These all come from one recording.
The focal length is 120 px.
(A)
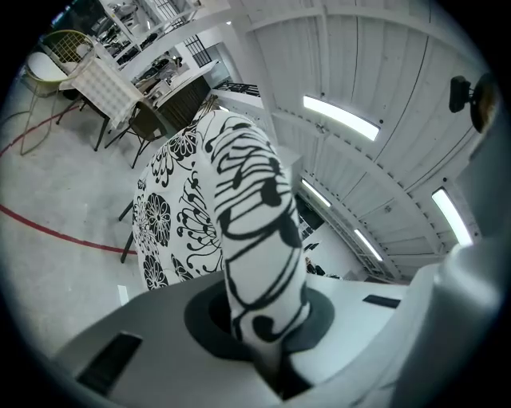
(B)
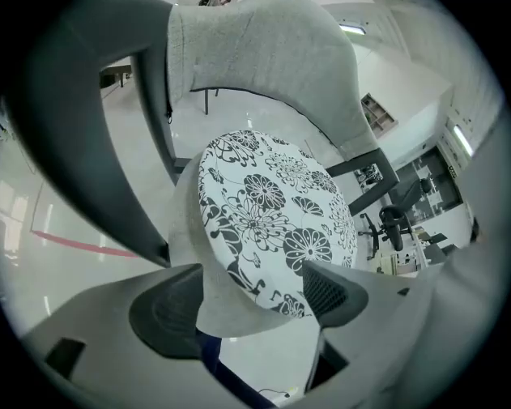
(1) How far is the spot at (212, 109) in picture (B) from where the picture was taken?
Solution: 89 cm.
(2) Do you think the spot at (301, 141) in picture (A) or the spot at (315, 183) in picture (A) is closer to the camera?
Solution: The spot at (301, 141) in picture (A).
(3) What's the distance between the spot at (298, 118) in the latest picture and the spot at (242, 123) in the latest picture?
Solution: 139 cm.
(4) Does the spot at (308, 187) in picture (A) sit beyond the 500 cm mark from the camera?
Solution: No.
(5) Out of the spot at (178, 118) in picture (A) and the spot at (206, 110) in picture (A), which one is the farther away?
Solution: The spot at (206, 110) in picture (A).
